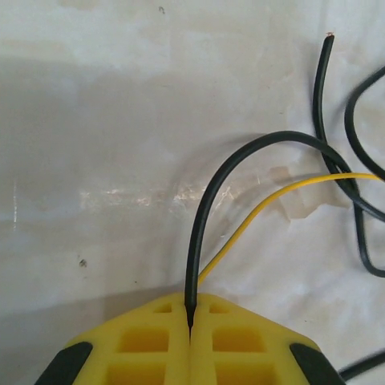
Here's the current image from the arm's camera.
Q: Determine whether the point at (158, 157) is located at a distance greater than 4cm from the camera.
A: Yes
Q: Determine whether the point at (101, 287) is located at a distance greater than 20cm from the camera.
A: No
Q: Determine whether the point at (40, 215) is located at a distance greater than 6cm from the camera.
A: Yes
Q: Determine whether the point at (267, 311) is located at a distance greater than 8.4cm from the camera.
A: Yes
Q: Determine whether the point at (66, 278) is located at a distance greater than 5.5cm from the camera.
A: Yes
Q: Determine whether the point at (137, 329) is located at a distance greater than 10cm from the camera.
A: No
